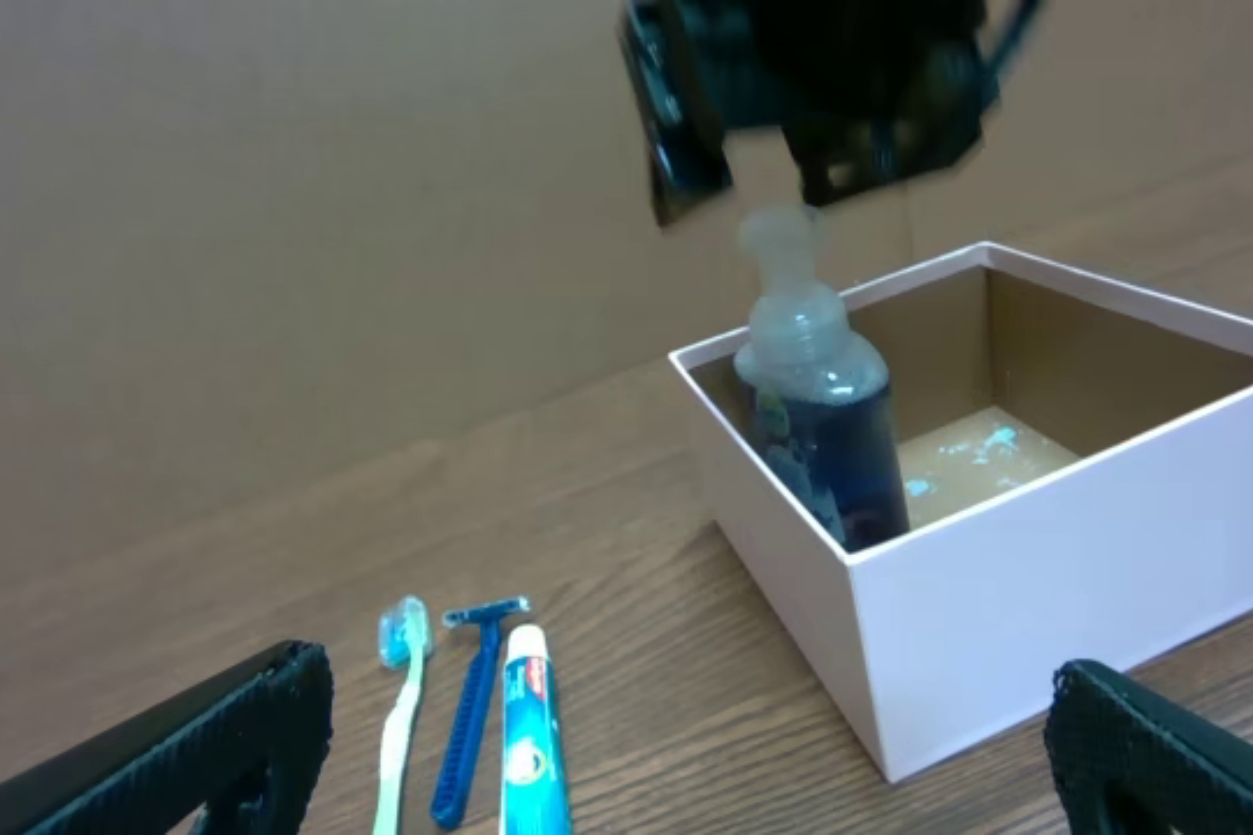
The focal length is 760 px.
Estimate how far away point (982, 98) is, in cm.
23.3
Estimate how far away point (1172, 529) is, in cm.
25.1
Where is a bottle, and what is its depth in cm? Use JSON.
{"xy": [810, 369], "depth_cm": 29.1}
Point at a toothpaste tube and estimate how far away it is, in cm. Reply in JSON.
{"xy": [532, 801], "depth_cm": 27.0}
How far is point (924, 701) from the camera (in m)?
0.247
